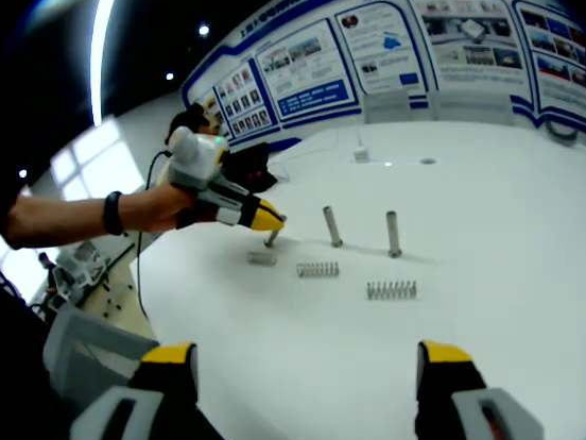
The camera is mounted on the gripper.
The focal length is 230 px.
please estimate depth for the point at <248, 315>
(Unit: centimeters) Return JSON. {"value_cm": 24.4}
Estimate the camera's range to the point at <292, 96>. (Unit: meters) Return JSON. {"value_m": 2.454}
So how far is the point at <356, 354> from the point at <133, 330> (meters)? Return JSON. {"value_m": 2.202}
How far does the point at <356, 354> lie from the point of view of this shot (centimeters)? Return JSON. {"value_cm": 16.0}
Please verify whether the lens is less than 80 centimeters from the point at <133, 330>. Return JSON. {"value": false}
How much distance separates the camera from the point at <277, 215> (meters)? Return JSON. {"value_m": 0.333}
